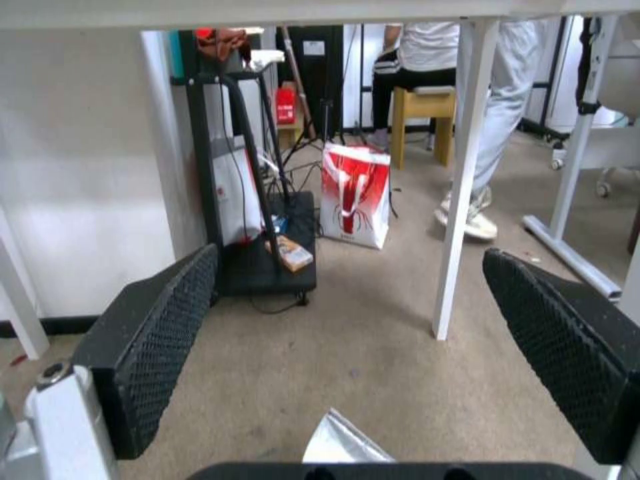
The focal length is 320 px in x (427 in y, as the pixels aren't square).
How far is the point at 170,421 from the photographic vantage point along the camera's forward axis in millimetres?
778

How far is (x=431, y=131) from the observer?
7.965ft

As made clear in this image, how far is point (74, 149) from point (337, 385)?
0.82 metres

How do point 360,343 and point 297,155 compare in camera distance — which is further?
point 297,155

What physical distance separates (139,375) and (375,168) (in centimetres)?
125.3

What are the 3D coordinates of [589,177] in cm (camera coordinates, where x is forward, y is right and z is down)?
(198.4, 168.2, -29.7)

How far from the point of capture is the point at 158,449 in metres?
0.73

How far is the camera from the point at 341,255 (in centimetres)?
133.8

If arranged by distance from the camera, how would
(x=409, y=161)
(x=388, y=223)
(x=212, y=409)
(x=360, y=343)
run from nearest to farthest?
(x=212, y=409), (x=360, y=343), (x=388, y=223), (x=409, y=161)

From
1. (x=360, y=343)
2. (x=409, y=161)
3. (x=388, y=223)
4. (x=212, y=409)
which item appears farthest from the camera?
(x=409, y=161)

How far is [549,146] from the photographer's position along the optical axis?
2507 millimetres

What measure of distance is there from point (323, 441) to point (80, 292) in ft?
3.01

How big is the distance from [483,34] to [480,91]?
0.09 meters

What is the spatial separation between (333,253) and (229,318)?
0.49 metres

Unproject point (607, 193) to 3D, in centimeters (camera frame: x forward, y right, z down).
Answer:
(178.1, 160.8, -20.2)

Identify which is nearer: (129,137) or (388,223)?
(129,137)

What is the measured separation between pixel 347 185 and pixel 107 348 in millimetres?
1266

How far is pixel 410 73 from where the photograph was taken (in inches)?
77.12

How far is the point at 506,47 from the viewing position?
125.3cm

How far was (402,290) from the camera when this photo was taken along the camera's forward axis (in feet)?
3.79

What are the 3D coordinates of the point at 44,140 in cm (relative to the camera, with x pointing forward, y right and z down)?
(81.0, -69.6, -19.1)

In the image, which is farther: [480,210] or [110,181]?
[480,210]

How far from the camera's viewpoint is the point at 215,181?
1074 mm
